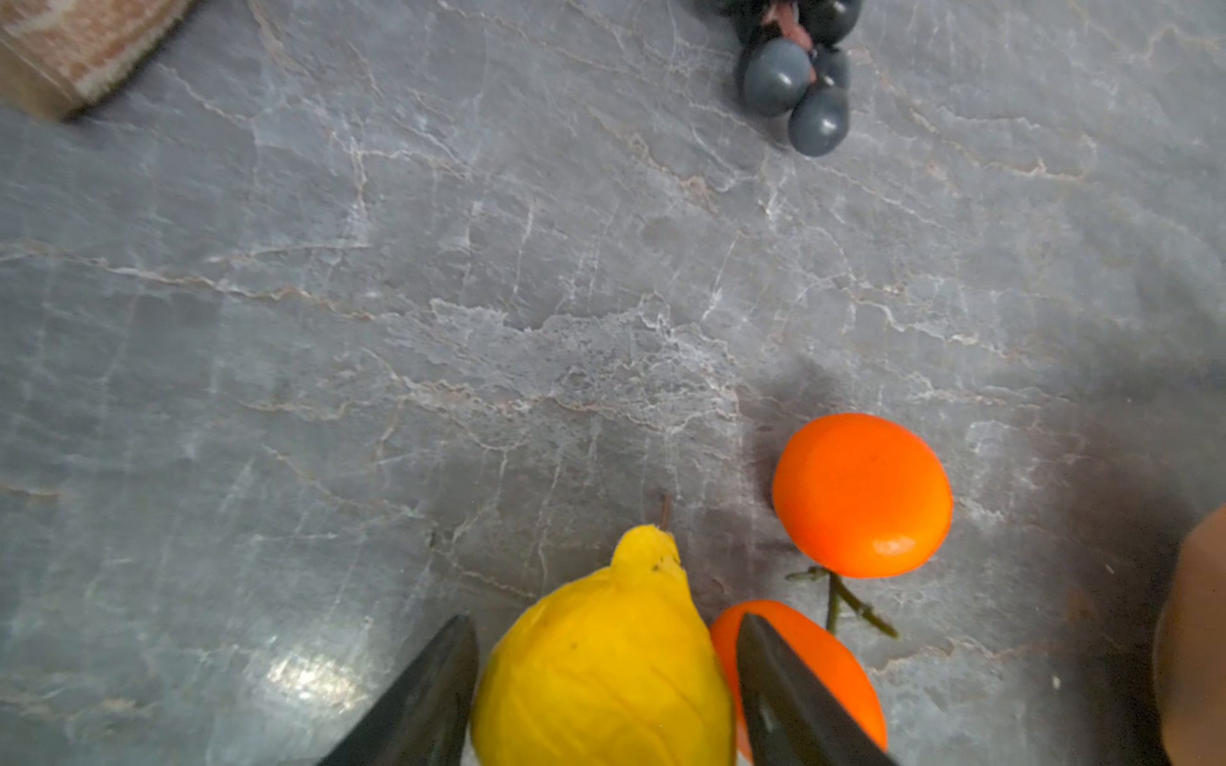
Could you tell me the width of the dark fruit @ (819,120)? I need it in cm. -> 1.7 cm
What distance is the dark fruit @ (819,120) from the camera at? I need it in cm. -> 12.9 cm
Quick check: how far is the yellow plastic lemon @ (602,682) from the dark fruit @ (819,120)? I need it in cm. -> 15.0 cm
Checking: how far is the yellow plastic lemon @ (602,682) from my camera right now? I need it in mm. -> 76 mm
